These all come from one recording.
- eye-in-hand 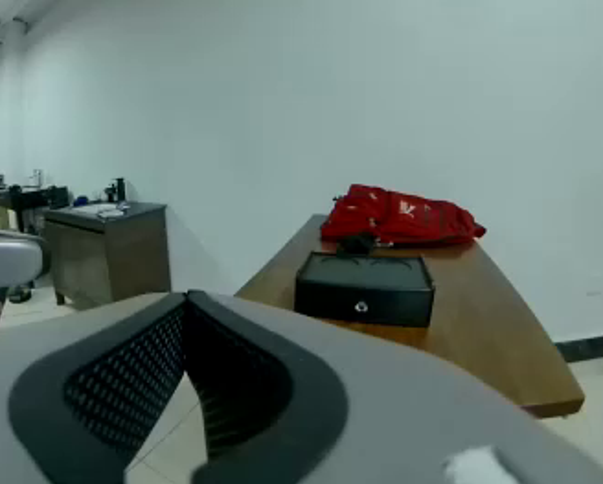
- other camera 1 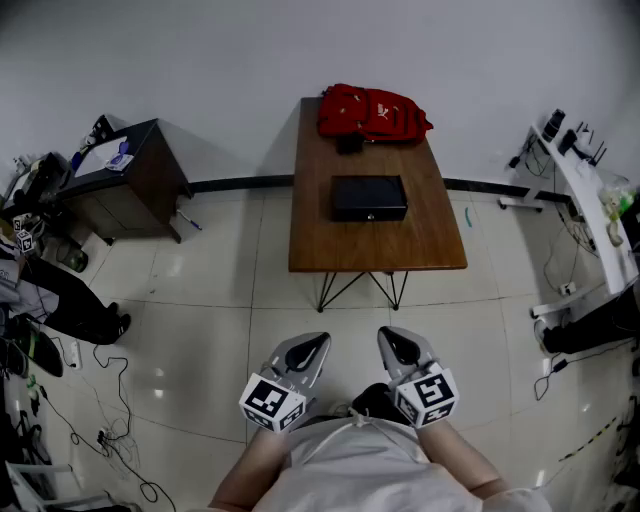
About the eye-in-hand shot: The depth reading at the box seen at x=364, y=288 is 52 centimeters.
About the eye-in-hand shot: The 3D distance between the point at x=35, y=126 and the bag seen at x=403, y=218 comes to 328 centimeters.
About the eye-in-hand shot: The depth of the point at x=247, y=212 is 142 centimeters.
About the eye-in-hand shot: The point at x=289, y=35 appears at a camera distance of 107 centimeters.
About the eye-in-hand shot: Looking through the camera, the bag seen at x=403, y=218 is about 94 centimeters away.
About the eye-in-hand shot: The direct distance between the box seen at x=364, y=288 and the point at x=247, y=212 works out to 100 centimeters.
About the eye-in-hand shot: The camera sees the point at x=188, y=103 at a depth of 130 centimeters.
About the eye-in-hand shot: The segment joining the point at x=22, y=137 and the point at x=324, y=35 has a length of 341 centimeters.
